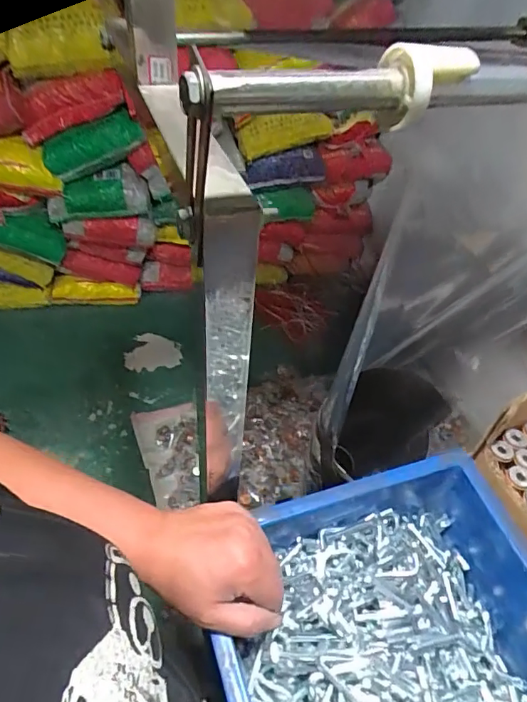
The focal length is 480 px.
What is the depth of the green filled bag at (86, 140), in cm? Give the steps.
Edge pixels: (44, 165), (140, 127)
Actual span: about 36.2 cm
Span in pixels = sqrt((140 - 44)^2 + (165 - 127)^2) = 103 px
Depth = focal length * actual span / span in pixels = 480 * 36.2 / 103 = 168.7 cm
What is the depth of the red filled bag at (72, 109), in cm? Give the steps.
Edge pixels: (22, 134), (125, 90)
Actual span: about 37.5 cm
Span in pixels = sqrt((125 - 22)^2 + (134 - 90)^2) = 112 px
Depth = focal length * actual span / span in pixels = 480 * 37.5 / 112 = 160.7 cm
